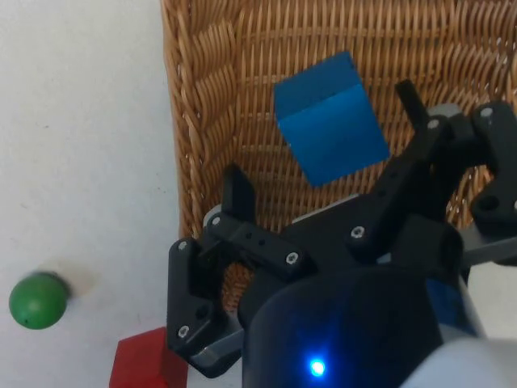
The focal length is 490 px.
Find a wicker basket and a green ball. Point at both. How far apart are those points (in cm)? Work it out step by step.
Wicker basket: pixel (202, 98), depth ≈ 27.0 cm
Green ball: pixel (37, 300), depth ≈ 38.3 cm
Difference across the image ≈ 19.3 cm
Depth difference = 38.3 − 27.0 = 11.3 cm
Total distance = √(difference across the image² + depth difference²) = √(19.3² + 11.3²) = 22.4 cm
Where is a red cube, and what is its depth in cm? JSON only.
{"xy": [150, 360], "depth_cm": 42.9}
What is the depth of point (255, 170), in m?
0.34
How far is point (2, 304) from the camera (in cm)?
43.2
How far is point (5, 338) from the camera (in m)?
0.46
